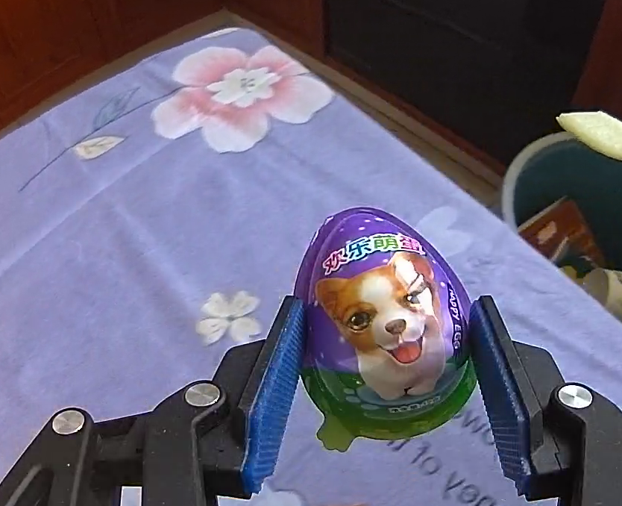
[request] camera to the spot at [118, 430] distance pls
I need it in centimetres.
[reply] Looks like 7.7 centimetres.
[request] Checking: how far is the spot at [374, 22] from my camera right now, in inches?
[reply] The camera is 33.0 inches from the spot at [374, 22].
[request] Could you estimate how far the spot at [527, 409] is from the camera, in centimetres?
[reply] The camera is 6.9 centimetres from the spot at [527, 409].
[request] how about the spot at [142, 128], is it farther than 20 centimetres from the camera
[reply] yes
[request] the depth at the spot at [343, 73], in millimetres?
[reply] Close to 1029 millimetres.
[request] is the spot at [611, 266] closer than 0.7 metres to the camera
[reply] yes
